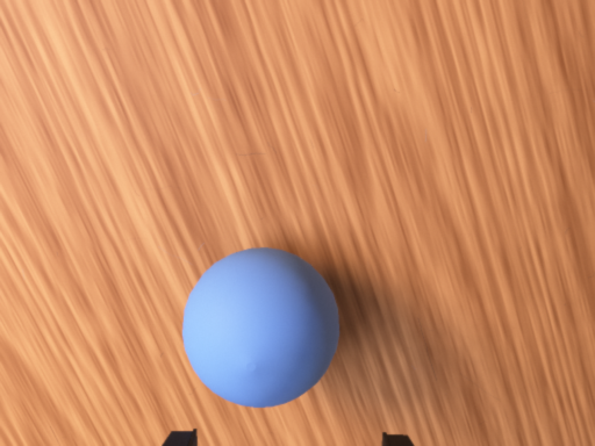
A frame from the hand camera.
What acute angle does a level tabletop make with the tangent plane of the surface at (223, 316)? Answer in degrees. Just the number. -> 36
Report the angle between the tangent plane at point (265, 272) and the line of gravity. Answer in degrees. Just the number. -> 26
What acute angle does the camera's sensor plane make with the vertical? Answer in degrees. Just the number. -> 75
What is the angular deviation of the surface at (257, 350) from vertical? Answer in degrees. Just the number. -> 80
